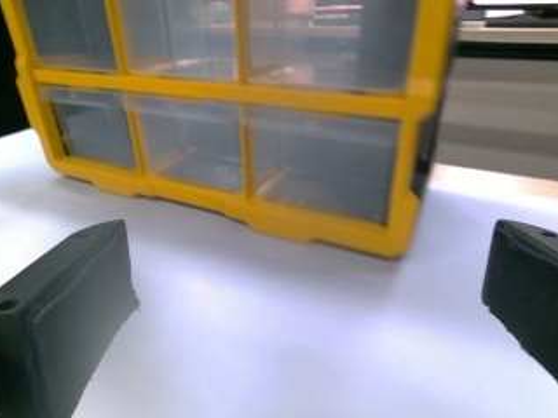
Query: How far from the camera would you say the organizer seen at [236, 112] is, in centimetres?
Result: Approximately 28.6 centimetres
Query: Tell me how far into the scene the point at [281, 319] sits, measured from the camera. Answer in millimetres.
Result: Approximately 236 millimetres
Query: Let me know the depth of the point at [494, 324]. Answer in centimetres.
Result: Approximately 22.9 centimetres
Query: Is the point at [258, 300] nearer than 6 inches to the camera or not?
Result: No
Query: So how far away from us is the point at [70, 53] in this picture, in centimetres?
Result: Approximately 34.9 centimetres
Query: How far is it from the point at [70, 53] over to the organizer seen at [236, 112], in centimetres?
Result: Approximately 18.9 centimetres
